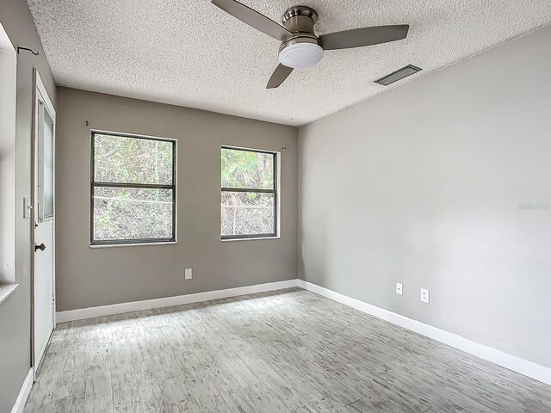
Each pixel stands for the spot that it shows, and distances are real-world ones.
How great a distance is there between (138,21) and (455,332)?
3517 mm

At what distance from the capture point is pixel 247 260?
172 inches

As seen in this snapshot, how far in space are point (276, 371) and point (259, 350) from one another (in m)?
0.37

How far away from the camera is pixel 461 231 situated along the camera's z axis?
2693mm

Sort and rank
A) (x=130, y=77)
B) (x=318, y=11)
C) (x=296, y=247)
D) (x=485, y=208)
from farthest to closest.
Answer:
1. (x=296, y=247)
2. (x=130, y=77)
3. (x=485, y=208)
4. (x=318, y=11)

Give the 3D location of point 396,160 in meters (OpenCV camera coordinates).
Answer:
(1.28, -0.49, 3.27)

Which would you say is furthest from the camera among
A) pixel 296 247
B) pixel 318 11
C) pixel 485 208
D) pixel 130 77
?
pixel 296 247

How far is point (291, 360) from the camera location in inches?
97.4

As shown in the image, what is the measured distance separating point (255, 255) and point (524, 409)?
3170 mm

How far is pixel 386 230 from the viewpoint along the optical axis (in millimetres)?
3371

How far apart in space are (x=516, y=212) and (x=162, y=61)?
3106 mm

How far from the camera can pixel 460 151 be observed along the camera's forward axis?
106 inches

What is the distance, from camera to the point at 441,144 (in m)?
2.85

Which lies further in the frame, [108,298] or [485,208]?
[108,298]

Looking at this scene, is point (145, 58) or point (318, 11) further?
point (145, 58)

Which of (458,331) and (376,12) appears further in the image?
(458,331)

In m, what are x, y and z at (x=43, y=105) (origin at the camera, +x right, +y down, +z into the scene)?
(-1.88, -0.82, 2.50)

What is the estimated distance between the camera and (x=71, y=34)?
90.4 inches

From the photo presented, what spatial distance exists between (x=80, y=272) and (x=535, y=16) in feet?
14.8

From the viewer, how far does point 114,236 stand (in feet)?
11.7

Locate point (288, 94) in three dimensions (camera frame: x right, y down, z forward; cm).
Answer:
(15, -124, 341)

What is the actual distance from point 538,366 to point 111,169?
14.1 feet

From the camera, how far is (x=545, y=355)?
7.11 ft
